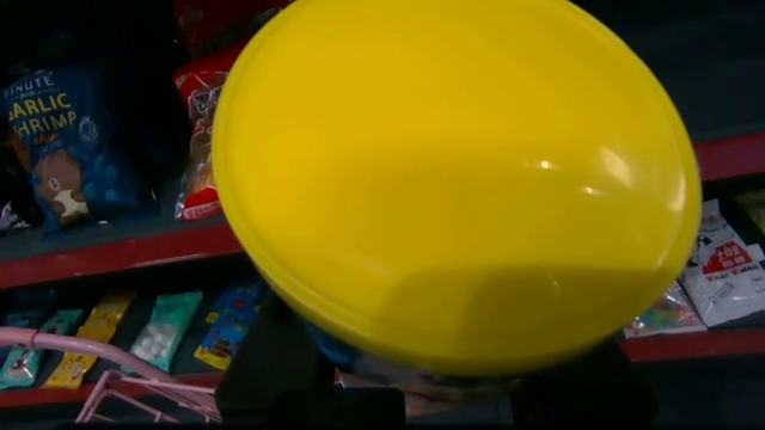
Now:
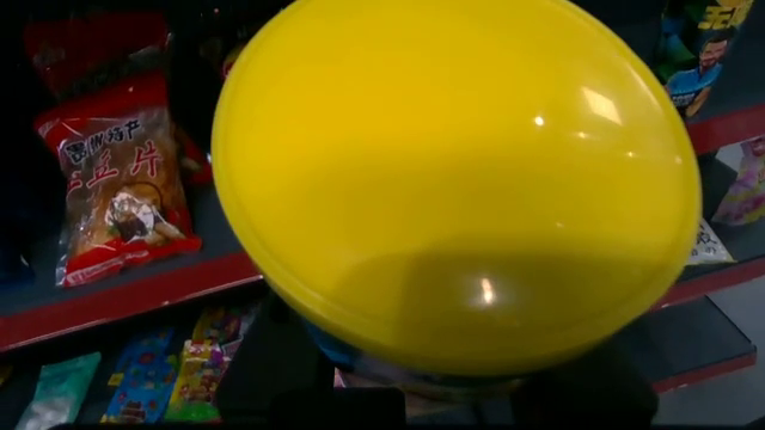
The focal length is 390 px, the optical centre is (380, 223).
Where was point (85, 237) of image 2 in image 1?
[201, 177]
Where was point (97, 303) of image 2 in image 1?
[204, 238]
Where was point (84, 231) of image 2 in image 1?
[200, 172]
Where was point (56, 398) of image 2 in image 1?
[166, 324]
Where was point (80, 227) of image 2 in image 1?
[198, 168]
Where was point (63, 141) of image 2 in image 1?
[194, 91]
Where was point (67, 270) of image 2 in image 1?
[184, 206]
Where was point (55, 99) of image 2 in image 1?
[191, 56]
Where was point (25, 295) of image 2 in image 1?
[151, 223]
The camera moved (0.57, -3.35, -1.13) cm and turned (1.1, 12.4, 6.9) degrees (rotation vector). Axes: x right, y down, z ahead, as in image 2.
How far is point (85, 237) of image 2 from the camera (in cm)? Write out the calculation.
Same point in image 1: (201, 177)
Lens distortion: small
Corrected for the turn = (201, 177) rotated by (-1.1, -12.4, -6.9) degrees = (81, 209)
Shift in y = 209 − 237 = -28 px
Pixels from centre = 209 − 223 = -14 px
Depth = (focal length × move down − pixels from centre × move ahead) ÷ shift = (390 × (-3.35) − (-14) × (-1.13)) ÷ (-28) = (-1306.5 − 15.82) ÷ (-28) = -1322.32 ÷ (-28) = 47.2 cm
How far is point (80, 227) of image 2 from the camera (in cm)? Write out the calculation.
Same point in image 1: (198, 168)
Lens distortion: small
Corrected for the turn = (198, 168) rotated by (-1.1, -12.4, -6.9) degrees = (76, 199)
Shift in y = 199 − 227 = -28 px
Pixels from centre = 199 − 223 = -24 px
Depth = (focal length × move down − pixels from centre × move ahead) ÷ shift = (390 × (-3.35) − (-24) × (-1.13)) ÷ (-28) = (-1306.5 − 27.12) ÷ (-28) = -1333.62 ÷ (-28) = 47.6 cm
